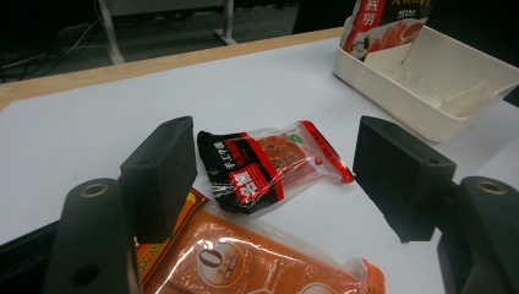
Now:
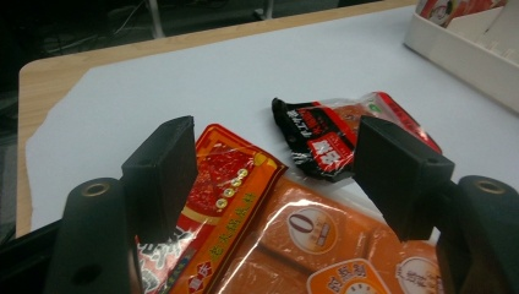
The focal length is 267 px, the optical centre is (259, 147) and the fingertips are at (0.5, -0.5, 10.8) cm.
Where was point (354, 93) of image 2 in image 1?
[282, 122]
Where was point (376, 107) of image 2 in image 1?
[297, 137]
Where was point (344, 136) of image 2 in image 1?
[263, 167]
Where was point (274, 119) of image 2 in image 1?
[199, 152]
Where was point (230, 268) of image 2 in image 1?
out of view
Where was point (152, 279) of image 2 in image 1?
out of view
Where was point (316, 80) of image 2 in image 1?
[248, 110]
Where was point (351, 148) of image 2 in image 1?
[269, 180]
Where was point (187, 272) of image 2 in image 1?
out of view
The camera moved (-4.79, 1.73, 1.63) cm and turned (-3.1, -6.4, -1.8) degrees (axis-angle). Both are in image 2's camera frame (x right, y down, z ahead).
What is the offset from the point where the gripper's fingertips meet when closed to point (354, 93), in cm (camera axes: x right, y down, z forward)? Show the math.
Same point in image 1: (282, 122)
Lens distortion: small
Without the rotation = (282, 122) rotated by (3.1, 6.4, 1.8) degrees = (314, 108)
Disparity in x = 314 − 354 = -40 px
Pixels from centre = 314 − 259 = 55 px
Depth = (focal length × move right − pixels from centre × move ahead) ÷ disparity = (267 × (-4.79) − 55 × 1.63) ÷ (-40) = (-1278.93 − 89.65) ÷ (-40) = -1368.58 ÷ (-40) = 34.2 cm
Right of the camera = (x − centre x) × depth ÷ focal length = (354 − 259) × 34.2 ÷ 267 = 12.2 cm
Down from the camera = (y − centre y) × depth ÷ focal length = (93 − 147) × 34.2 ÷ 267 = -6.9 cm
From the fingertips = (right, down, depth) − fingertips = (12.2, -6.9, 34.2) − (0.5, -0.5, 10.8) = (11.7, -6.4, 23.4) cm
If I closed now, would that point be between the fingertips? no
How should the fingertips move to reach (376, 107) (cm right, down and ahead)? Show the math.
Same point in image 1: (297, 137)
Lens distortion: small
Without the rotation = (297, 137) rotated by (3.1, 6.4, 1.8) degrees = (329, 124)
Disparity in x = 329 − 376 = -47 px
Pixels from centre = 329 − 259 = 70 px
Depth = (focal length × move right − pixels from centre × move ahead) ÷ disparity = (267 × (-4.79) − 70 × 1.63) ÷ (-47) = (-1278.93 − 114.1) ÷ (-47) = -1393.03 ÷ (-47) = 29.6 cm
Right of the camera = (x − centre x) × depth ÷ focal length = (376 − 259) × 29.6 ÷ 267 = 13.0 cm
Down from the camera = (y − centre y) × depth ÷ focal length = (107 − 147) × 29.6 ÷ 267 = -4.4 cm
From the fingertips = (right, down, depth) − fingertips = (13.0, -4.4, 29.6) − (0.5, -0.5, 10.8) = (12.5, -3.9, 18.8) cm
If I closed now, would that point be between the fingertips? no
